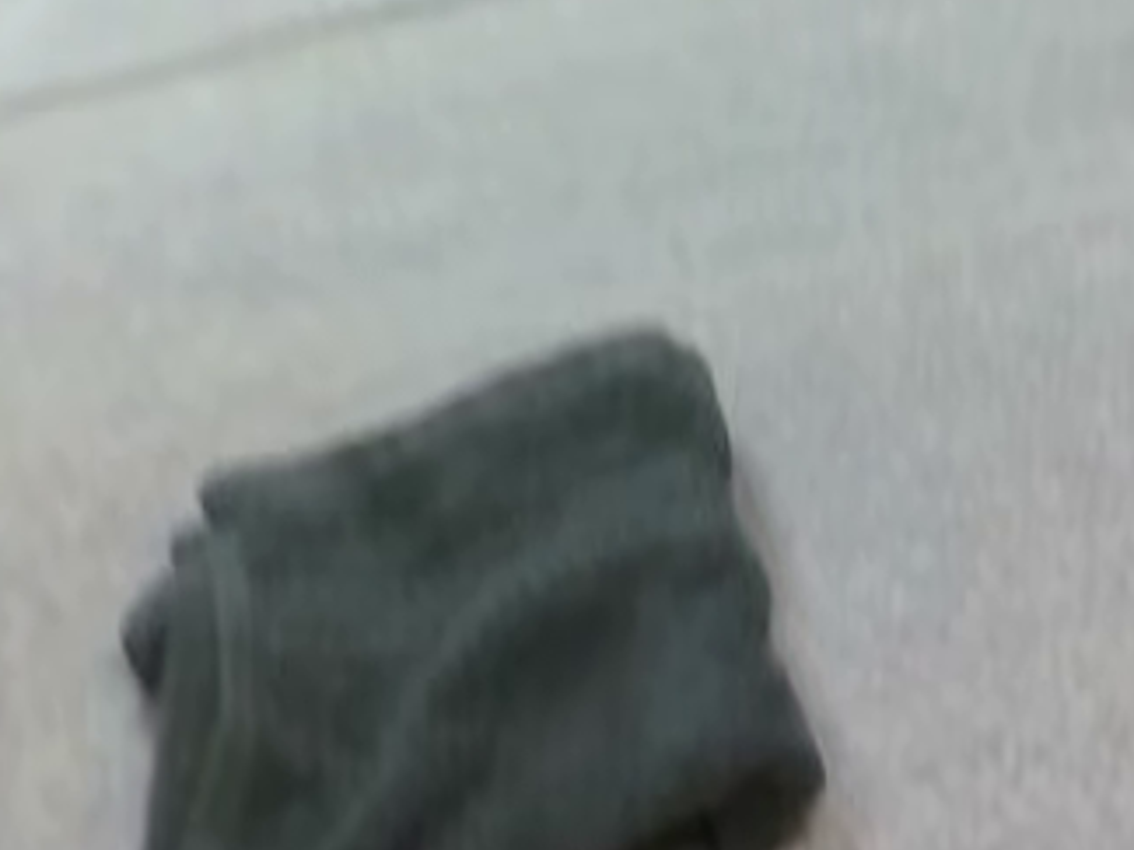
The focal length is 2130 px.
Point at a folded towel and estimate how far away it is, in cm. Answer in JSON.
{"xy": [470, 666], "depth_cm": 45.4}
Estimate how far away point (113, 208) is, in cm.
62.2
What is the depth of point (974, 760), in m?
0.440
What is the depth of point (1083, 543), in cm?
47.6
